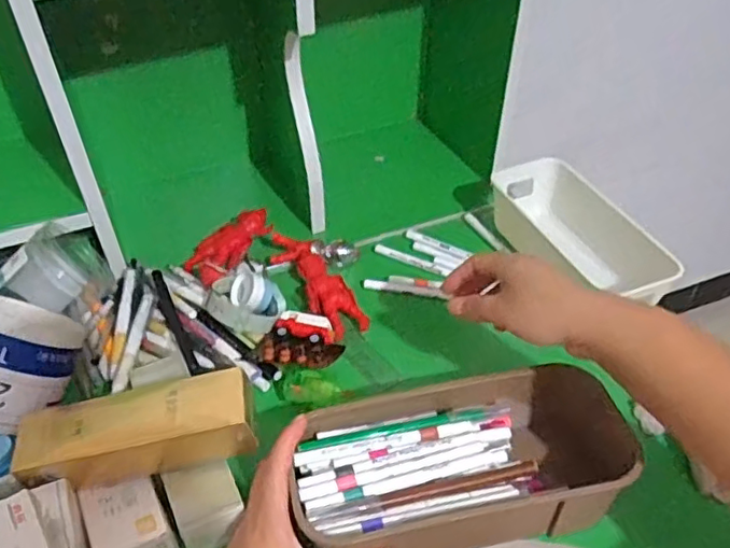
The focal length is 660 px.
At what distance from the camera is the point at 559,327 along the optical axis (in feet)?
1.46

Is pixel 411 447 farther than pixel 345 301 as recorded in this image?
No

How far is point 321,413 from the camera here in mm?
532

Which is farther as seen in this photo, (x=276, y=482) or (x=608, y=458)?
(x=608, y=458)

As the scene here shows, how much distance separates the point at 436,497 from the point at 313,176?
379 mm

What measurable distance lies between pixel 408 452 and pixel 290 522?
0.10 m

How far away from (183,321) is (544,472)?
1.136 ft

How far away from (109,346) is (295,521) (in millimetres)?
271

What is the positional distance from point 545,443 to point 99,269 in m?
0.44

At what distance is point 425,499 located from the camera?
0.44 meters

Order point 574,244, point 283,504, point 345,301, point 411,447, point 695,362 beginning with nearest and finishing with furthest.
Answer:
point 695,362 < point 283,504 < point 411,447 < point 345,301 < point 574,244

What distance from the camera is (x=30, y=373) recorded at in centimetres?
47.7

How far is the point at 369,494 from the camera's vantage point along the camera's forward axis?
43.9 centimetres

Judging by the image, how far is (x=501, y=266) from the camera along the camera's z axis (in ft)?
1.66

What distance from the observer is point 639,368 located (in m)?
0.41

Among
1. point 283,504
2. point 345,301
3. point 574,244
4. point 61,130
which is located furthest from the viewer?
point 574,244

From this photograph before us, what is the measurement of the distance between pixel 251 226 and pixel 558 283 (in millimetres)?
368

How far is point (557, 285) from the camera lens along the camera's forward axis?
0.46 metres

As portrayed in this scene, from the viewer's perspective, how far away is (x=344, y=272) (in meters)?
0.70

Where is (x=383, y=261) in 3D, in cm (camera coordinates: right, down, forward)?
(2.0, -1.3, 71.2)

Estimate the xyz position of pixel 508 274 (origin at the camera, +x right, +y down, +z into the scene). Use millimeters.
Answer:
(105, 1, 493)

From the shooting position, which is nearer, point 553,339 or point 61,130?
point 553,339

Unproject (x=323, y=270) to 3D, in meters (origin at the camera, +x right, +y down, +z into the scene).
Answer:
(-0.043, -0.003, 0.676)
